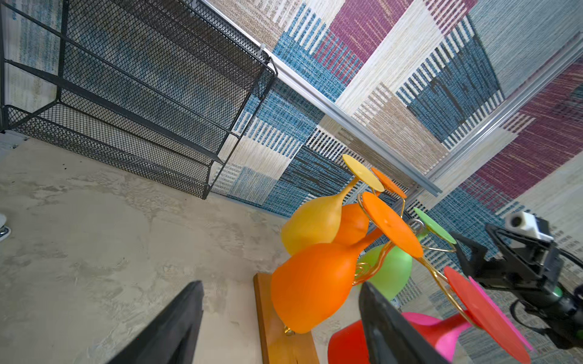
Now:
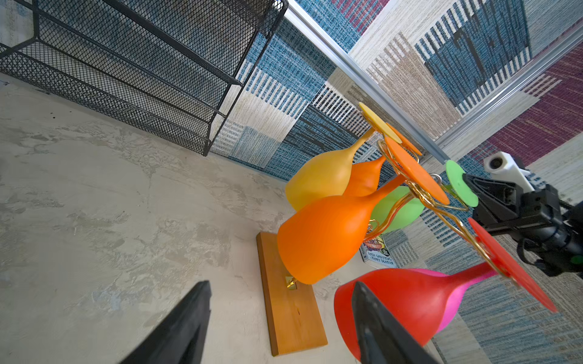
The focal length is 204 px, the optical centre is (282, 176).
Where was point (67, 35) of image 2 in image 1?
[85, 97]
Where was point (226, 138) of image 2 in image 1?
[225, 178]
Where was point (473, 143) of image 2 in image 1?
[462, 176]
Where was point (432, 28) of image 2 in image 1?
[409, 78]
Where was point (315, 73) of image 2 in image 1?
[307, 118]
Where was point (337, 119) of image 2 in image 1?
[330, 157]
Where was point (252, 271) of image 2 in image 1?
[249, 315]
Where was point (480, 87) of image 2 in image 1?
[462, 125]
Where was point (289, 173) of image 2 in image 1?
[286, 208]
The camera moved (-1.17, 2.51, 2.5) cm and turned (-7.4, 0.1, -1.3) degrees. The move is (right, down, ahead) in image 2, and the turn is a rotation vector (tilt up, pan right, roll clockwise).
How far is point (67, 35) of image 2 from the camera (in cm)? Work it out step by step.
In image 1: (85, 97)
Lens distortion: small, but non-square pixels can throw off triangulation
Estimated depth ≈ 36.0 cm
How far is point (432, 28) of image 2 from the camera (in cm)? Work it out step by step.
In image 1: (409, 78)
Lens distortion: small, but non-square pixels can throw off triangulation
Estimated depth ≈ 49.8 cm
